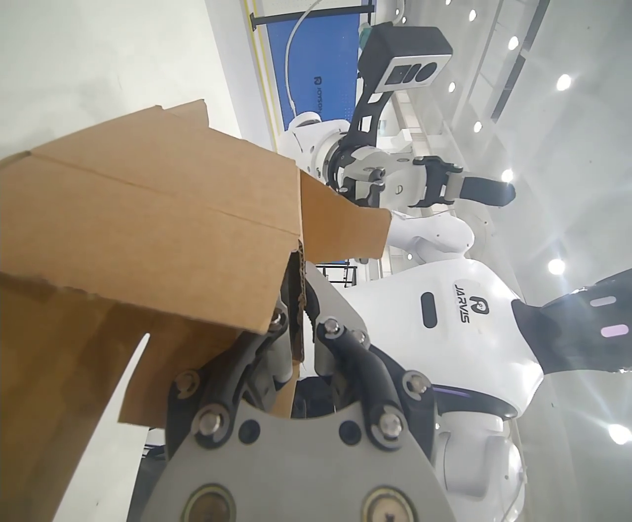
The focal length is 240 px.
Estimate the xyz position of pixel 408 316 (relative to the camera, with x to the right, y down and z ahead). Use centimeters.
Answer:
(19.8, 9.5, 43.7)

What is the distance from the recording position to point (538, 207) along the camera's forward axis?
140.00 inches

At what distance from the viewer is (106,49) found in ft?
0.795

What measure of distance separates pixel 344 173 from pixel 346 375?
7.69 inches

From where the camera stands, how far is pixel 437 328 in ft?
1.296

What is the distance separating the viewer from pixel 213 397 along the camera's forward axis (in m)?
0.063

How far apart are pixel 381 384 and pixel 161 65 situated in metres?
0.491

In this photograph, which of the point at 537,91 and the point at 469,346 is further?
the point at 537,91

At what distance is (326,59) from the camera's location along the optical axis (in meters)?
2.404

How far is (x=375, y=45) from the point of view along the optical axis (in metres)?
0.162

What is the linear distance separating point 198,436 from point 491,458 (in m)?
0.480

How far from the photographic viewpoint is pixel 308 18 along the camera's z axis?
2.135 metres

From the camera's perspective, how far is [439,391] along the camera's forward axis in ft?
1.264

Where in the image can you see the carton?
(147, 207)

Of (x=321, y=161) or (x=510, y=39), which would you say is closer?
(x=321, y=161)

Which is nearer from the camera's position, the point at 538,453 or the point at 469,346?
the point at 469,346

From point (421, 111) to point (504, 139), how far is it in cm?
253.8

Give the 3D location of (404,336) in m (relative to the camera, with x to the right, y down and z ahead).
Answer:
(0.185, 0.129, 0.423)
